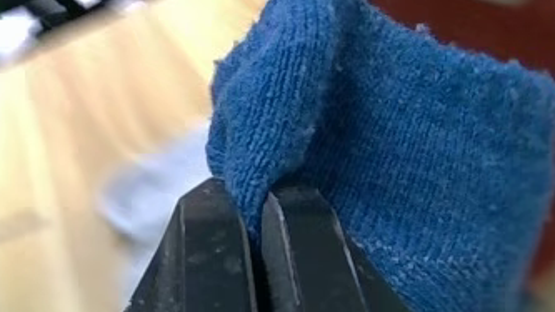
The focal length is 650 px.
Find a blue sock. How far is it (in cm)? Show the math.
Location: (424, 139)
Opposite edges: (255, 24), (526, 267)
Span in the image = √((526 − 255)² + (267 − 24)²) = 364 px
Physical span ≈ 6.2 cm
Distance = focal length × physical span / span in the image = 650 × 6.2 / 364 = 11.1 cm
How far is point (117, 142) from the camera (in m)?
0.467
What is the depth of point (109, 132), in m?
0.481
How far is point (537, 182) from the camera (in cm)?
10.9
